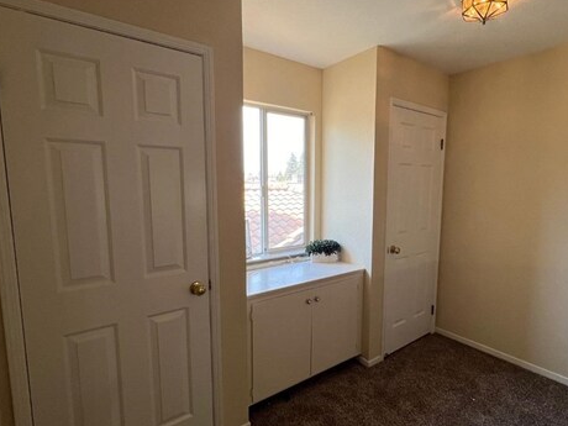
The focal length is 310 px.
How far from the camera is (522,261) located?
221 cm

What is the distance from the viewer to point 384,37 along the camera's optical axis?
6.69 feet

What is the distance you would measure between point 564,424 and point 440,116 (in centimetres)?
233

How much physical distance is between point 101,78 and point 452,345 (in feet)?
10.1

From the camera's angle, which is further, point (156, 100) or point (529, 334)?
point (529, 334)

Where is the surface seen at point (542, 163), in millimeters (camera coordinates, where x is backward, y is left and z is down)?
(-2084, -1893, -360)

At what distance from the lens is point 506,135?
7.48ft

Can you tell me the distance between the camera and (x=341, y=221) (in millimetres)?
2511

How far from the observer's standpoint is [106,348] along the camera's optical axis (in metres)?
1.40

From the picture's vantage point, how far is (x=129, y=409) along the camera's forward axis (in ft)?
4.80

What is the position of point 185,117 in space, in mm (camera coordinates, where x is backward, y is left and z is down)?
(-1485, 431, -429)

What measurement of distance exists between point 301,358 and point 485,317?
1.62 metres

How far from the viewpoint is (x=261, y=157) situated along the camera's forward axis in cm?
250

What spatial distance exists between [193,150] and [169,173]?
0.50 ft

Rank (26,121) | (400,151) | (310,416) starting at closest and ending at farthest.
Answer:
(26,121) → (310,416) → (400,151)

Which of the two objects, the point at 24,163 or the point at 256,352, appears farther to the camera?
the point at 256,352

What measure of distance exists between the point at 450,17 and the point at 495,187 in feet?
4.40

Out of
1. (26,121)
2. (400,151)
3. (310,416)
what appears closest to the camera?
(26,121)

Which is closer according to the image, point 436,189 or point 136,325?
point 136,325

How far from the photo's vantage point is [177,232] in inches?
59.4

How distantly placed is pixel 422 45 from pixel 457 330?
94.2 inches

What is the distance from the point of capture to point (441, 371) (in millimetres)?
2244

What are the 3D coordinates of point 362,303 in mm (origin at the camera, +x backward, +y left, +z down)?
(-2357, -623, 703)
